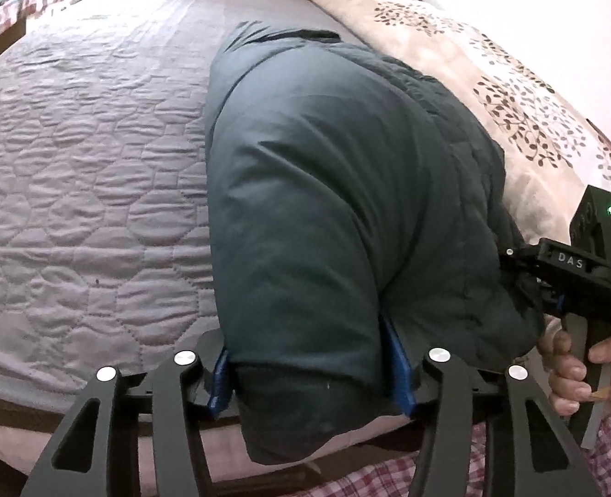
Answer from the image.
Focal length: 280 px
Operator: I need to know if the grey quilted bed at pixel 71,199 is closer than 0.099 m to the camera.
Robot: No.
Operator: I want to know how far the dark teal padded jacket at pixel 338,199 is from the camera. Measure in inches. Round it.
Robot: About 4 in.
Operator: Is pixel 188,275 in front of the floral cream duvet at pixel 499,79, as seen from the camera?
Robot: Yes.
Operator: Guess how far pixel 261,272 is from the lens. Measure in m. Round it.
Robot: About 0.08 m.
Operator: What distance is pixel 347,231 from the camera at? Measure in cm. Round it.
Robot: About 9 cm.
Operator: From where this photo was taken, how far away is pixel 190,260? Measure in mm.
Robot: About 186 mm.
